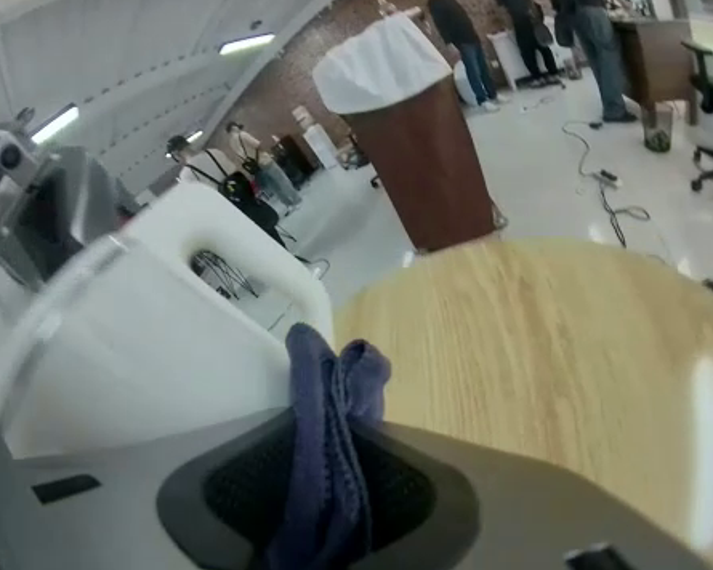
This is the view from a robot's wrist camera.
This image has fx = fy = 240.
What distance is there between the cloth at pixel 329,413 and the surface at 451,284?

227 millimetres

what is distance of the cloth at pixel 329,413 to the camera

93 millimetres

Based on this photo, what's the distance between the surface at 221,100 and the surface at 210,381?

6046 millimetres

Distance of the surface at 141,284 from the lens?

85 millimetres

